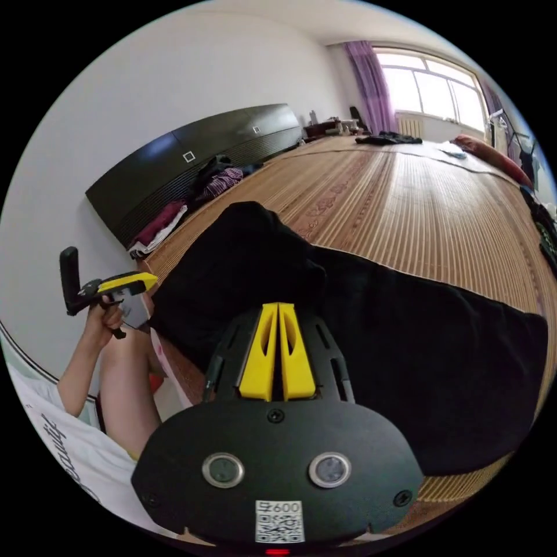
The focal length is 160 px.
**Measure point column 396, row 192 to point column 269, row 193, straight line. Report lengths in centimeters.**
Close to 42.3 centimeters.

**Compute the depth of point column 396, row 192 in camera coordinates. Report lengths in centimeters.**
Roughly 32.2 centimeters.

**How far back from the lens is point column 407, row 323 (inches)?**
Depth: 6.2 inches.

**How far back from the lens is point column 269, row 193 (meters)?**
0.552 meters.

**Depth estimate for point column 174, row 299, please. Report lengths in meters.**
Close to 0.279 meters.

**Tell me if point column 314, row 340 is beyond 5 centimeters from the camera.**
yes

